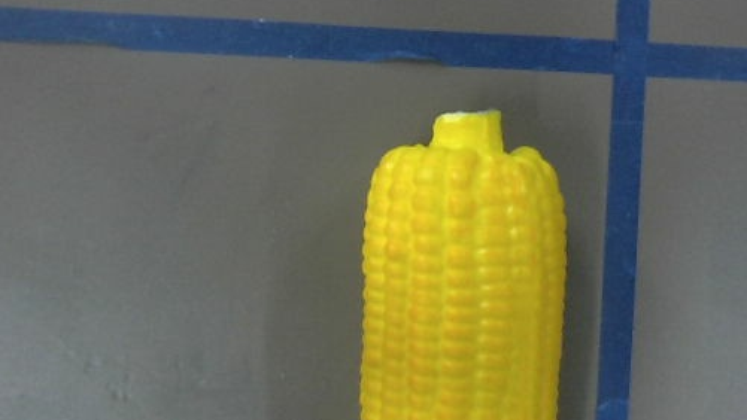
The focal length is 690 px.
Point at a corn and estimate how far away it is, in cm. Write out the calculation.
Position in the image: (464, 221)
Edge pixels: (364, 347), (560, 350)
Apparent span = √((560 - 364)² + (350 - 347)²) = 196 px
Real span ≈ 4.8 cm
Distance from the camera = focal length · real span / apparent span = 690 · 4.8 / 196 = 16.9 cm
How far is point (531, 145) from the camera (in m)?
0.200
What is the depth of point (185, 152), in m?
0.193
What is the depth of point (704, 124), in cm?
20.3
